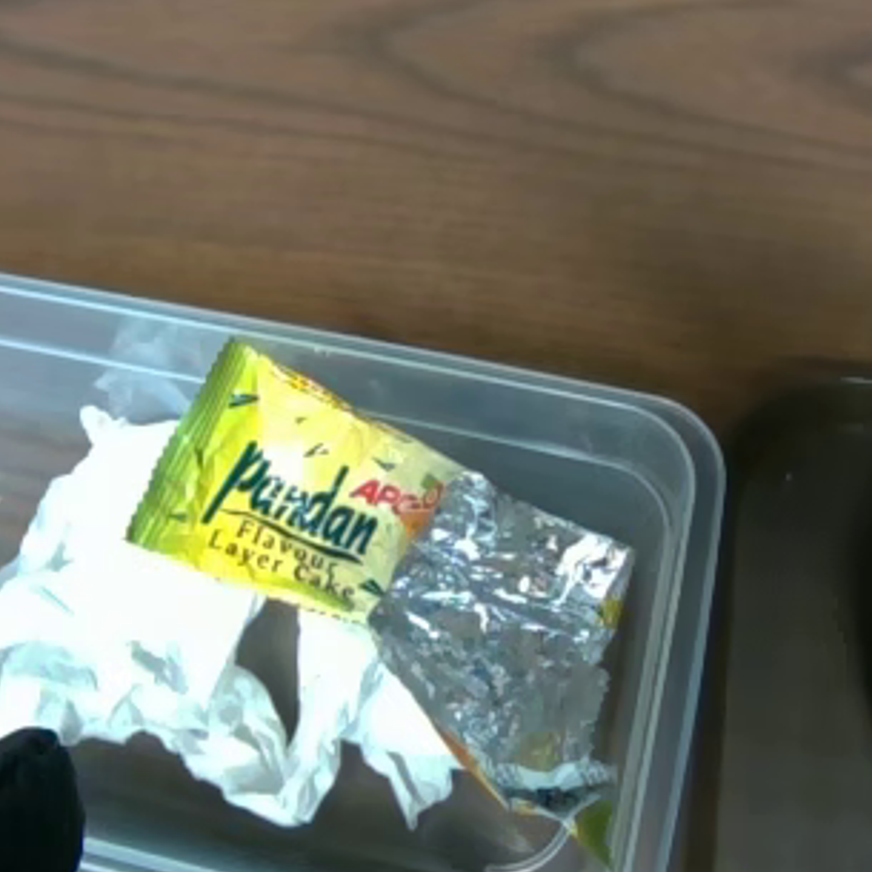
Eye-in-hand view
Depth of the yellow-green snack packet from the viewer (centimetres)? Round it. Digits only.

24

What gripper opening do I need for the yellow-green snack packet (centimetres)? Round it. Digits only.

6

